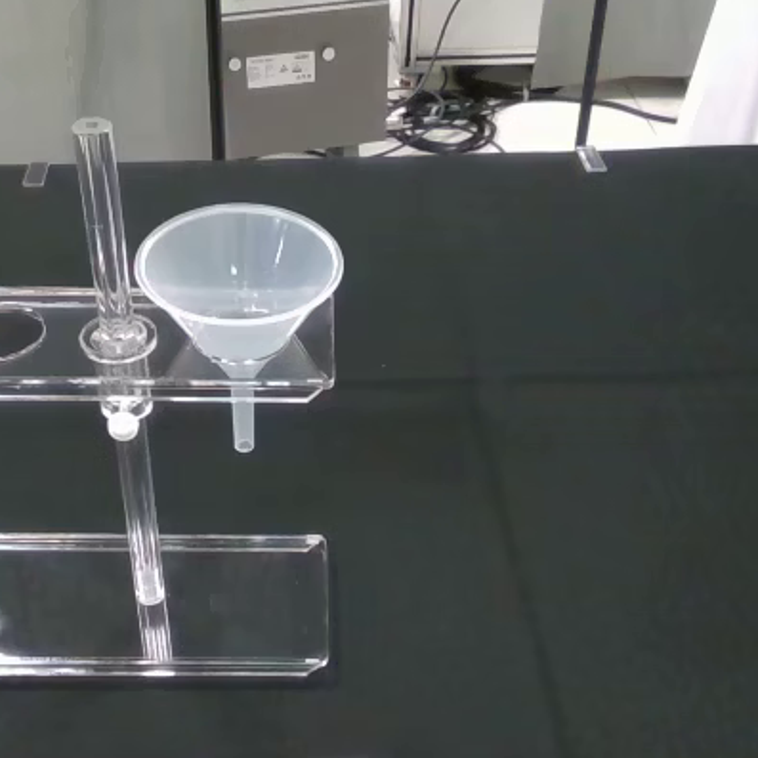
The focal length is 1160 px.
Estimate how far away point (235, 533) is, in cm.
69.1
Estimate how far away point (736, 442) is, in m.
0.755
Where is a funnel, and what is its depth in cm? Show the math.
Position in the image: (241, 298)
Opposite edges: (192, 346), (342, 256)
Span in the image = √((342 - 192)² + (346 - 256)²) = 175 px
True span ≈ 7.6 cm
Distance from the camera = focal length × true span / span in the image = 1160 × 7.6 / 175 = 50.4 cm
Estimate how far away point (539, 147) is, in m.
2.321
